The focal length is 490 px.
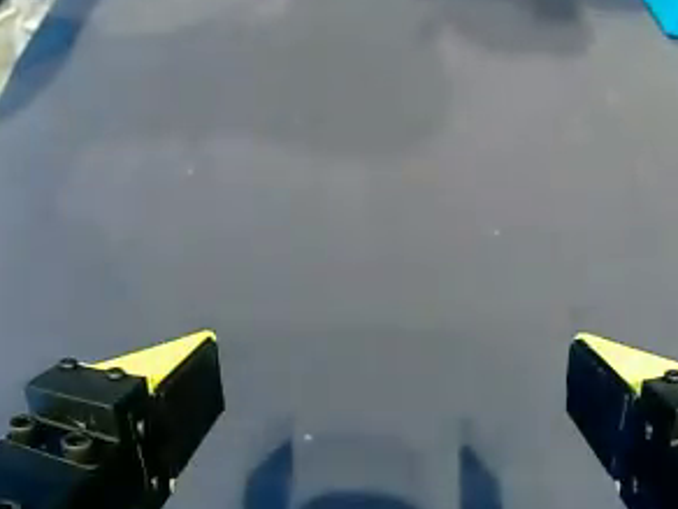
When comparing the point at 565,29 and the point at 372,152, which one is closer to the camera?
the point at 372,152

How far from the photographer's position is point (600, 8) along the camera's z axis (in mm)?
377

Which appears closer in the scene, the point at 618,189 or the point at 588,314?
the point at 588,314

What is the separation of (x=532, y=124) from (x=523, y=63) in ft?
0.210

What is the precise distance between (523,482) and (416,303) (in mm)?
116

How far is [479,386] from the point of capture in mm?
247

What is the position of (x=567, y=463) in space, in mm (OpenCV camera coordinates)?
(115, 117, 224)

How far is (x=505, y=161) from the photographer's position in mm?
306

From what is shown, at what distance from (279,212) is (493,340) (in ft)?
0.479

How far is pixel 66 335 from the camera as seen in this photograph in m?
0.268

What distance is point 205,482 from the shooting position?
0.232 metres

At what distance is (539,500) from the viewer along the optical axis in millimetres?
218

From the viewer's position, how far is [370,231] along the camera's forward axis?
0.949 ft

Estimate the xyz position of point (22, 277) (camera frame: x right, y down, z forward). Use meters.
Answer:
(-0.217, 0.026, 0.285)

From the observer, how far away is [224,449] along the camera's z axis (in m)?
0.240

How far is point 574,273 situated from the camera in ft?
0.884

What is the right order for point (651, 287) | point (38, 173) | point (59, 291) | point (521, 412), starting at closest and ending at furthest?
point (521, 412), point (651, 287), point (59, 291), point (38, 173)

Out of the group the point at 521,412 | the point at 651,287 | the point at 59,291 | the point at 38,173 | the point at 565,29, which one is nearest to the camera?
the point at 521,412

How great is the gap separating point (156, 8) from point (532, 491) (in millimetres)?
478

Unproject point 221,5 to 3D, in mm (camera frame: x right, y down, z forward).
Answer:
(-112, -218, 392)

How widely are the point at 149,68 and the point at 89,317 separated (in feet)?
0.682

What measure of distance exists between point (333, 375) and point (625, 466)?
7.46 inches

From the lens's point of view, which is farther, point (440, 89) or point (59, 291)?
point (440, 89)
